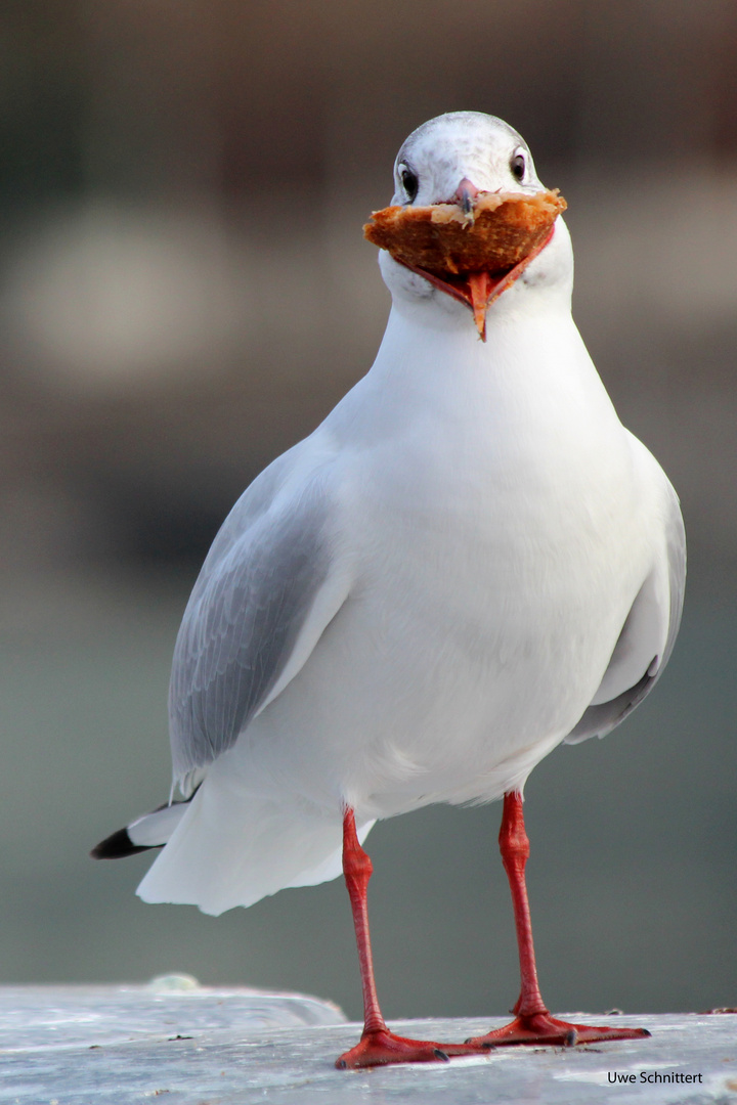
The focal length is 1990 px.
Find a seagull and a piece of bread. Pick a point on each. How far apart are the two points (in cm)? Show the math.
Seagull: pixel (418, 595), depth: about 63.8 cm
Piece of bread: pixel (468, 233), depth: about 61.0 cm
Gap in the image plane: about 11.3 cm
Depth gap = 63.8 - 61.0 = 2.8 cm
Distance = sqrt(gap in the image plane^2 + depth gap^2) = sqrt(11.3^2 + 2.8^2) = 11.6 cm
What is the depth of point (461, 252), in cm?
61.5
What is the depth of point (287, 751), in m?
0.698
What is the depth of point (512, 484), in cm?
62.9
